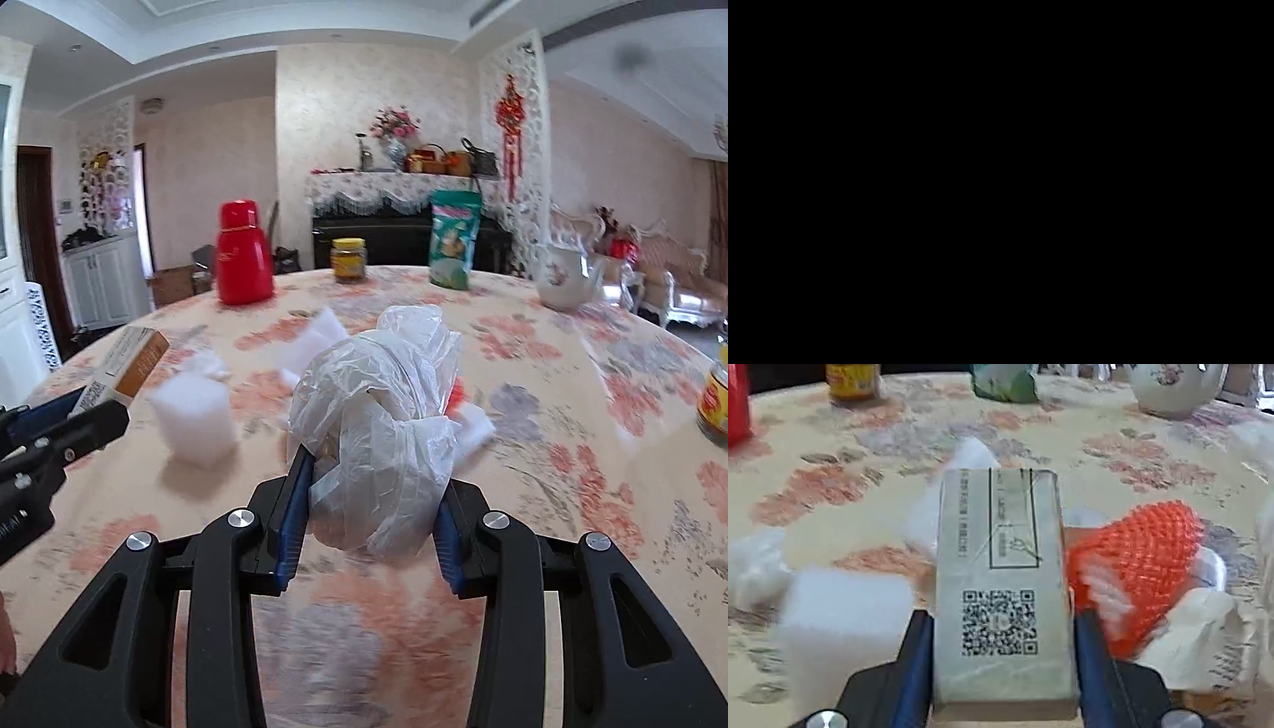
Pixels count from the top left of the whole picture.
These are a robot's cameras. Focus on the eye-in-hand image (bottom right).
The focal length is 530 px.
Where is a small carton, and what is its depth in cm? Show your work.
Location: (1004, 584)
Edge pixels: (935, 593), (1068, 591)
Size in pixels = sqrt((1068 - 935)^2 + (593 - 591)^2) = 133 px
Actual size ≈ 3.1 cm
Depth = focal length * actual size / size in pixels = 530 * 3.1 / 133 = 12.4 cm
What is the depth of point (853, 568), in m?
0.385
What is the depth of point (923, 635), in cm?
11.0
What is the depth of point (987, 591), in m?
0.120
